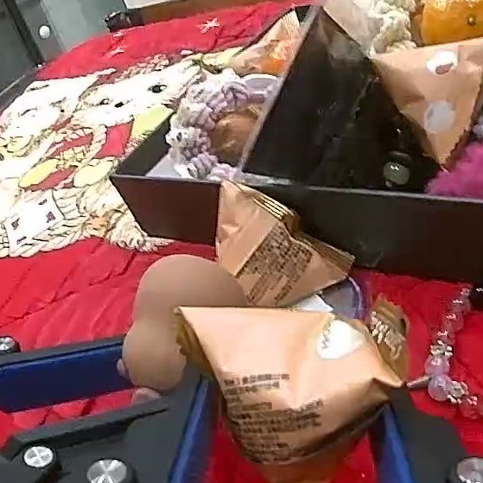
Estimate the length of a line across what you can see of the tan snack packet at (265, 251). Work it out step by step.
True size ≈ 4.7 cm
Edge pixels: (218, 215), (316, 291)
Size in pixels = √((316 − 218)² + (291 − 215)²) = 124 px
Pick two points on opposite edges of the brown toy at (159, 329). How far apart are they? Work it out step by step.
True size ≈ 4.1 cm
Edge pixels: (124, 369), (217, 264)
Size in pixels = √((217 − 124)² + (369 − 264)²) = 140 px
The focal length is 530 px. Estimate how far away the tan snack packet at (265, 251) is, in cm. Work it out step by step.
Distance from the camera = focal length × true size ÷ size in pixels = 530 × 4.7 ÷ 124 = 20.1 cm
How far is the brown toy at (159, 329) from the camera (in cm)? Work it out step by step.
Distance from the camera = focal length × true size ÷ size in pixels = 530 × 4.1 ÷ 140 = 15.5 cm
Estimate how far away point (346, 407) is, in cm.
9.2
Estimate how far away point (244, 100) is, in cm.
25.1
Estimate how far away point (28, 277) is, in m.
0.276
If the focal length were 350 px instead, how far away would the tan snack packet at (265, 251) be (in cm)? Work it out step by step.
Distance from the camera = focal length × true size ÷ size in pixels = 350 × 4.7 ÷ 124 = 13.3 cm
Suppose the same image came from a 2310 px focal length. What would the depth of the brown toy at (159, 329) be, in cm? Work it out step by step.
Distance from the camera = focal length × true size ÷ size in pixels = 2310 × 4.1 ÷ 140 = 67.7 cm
